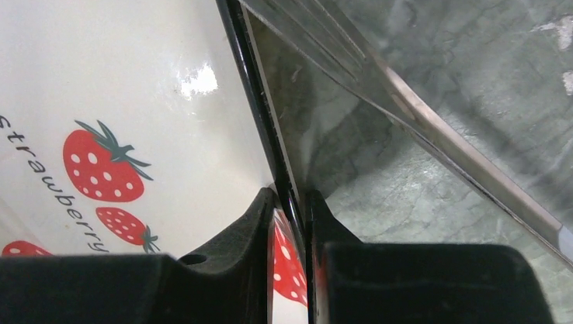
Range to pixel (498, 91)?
99 mm, roughly.
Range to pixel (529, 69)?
93 mm, roughly.
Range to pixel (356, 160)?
132 mm, roughly.
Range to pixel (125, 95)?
152 mm, roughly.
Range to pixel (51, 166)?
197 mm, roughly.
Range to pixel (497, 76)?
97 mm, roughly.
